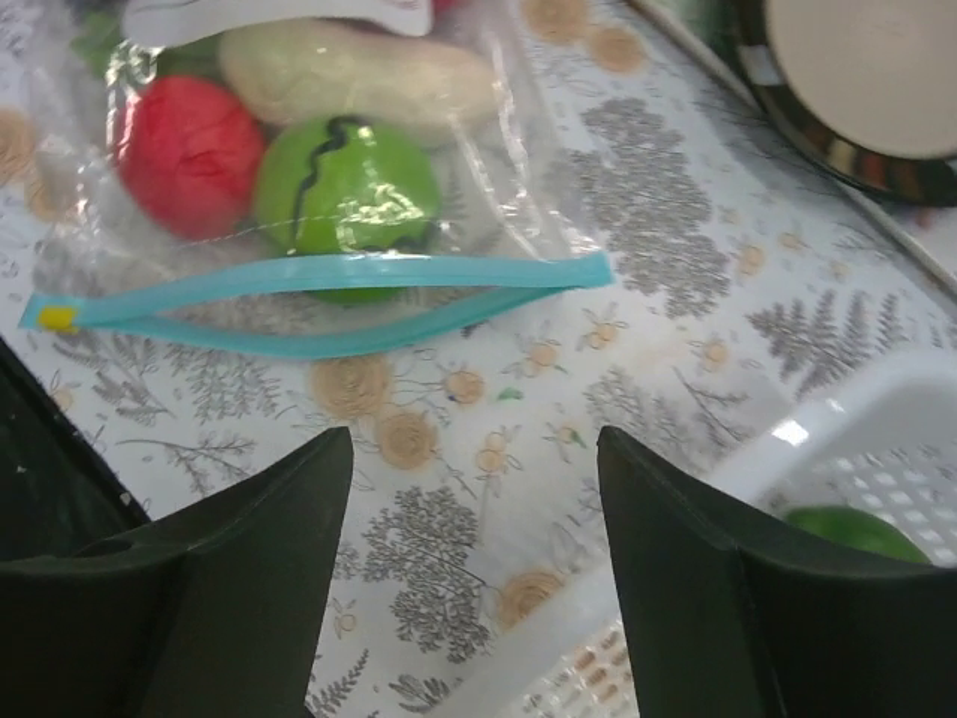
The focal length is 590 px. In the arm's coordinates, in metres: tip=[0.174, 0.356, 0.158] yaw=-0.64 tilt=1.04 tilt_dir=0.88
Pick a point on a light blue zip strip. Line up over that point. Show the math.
Light blue zip strip: at (524, 280)
Where the gripper would land: (453, 453)
Offset right in the picture ≈ 0.028 m
Offset up in the picture ≈ 0.072 m
Picture right, in the arm's axes = (cos(yaw), sin(yaw)) = (cos(-0.64), sin(-0.64)) = (0.802, -0.597)
Picture up, in the arm's axes = (-sin(yaw), cos(yaw)) = (0.597, 0.802)
Move = offset right × picture right + offset up × picture up = 0.028 × (0.802, -0.597) + 0.072 × (0.597, 0.802) = (0.065, 0.041) m
New position = tip + move = (0.174, 0.356) + (0.065, 0.041) = (0.239, 0.397) m
Length of the move = √(0.065² + 0.041²) = 0.077 m
Lined up before the move (within 0.02 m)? 0.077 ≥ 0.02, so no
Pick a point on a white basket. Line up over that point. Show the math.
White basket: at (872, 445)
Where the gripper would land: (453, 453)
Offset right in the picture ≈ 0.179 m
Offset up in the picture ≈ 0.002 m
Picture right, in the arm's axes = (cos(yaw), sin(yaw)) = (cos(-0.64), sin(-0.64)) = (0.802, -0.597)
Picture up, in the arm's axes = (-sin(yaw), cos(yaw)) = (0.597, 0.802)
Move = offset right × picture right + offset up × picture up = 0.179 × (0.802, -0.597) + 0.002 × (0.597, 0.802) = (0.145, -0.105) m
New position = tip + move = (0.174, 0.356) + (0.145, -0.105) = (0.319, 0.251) m
Length of the move = √(0.145² + (-0.105)²) = 0.179 m
Lined up before the move (within 0.02 m)? 0.179 ≥ 0.02, so no
